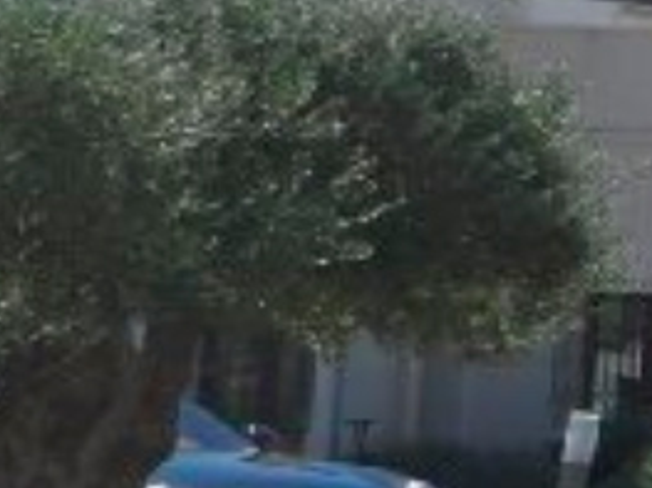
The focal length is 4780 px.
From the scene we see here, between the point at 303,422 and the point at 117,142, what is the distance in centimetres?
3203

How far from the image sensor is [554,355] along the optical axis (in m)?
50.7

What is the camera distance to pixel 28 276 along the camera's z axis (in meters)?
18.2

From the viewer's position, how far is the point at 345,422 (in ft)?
164

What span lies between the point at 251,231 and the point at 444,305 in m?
1.56

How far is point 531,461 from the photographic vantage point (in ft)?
160

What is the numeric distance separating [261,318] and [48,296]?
3.17 feet

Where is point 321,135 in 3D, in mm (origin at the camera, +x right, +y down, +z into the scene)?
(-20, -431, 18904)

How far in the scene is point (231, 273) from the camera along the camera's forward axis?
60.4ft

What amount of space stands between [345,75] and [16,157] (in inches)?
77.5

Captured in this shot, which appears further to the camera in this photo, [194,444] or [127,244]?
[194,444]

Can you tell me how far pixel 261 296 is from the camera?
18.6 m

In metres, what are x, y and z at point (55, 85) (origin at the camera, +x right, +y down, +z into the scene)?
(-1.02, -0.60, 18.06)

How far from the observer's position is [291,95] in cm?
1889

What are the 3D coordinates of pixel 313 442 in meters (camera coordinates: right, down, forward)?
(-0.13, 2.06, 49.72)

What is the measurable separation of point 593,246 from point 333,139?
1583mm

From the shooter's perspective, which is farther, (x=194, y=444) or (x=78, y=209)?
(x=194, y=444)

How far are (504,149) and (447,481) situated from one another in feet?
93.9

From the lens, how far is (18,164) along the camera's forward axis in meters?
18.0

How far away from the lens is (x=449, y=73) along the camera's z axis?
1972 centimetres
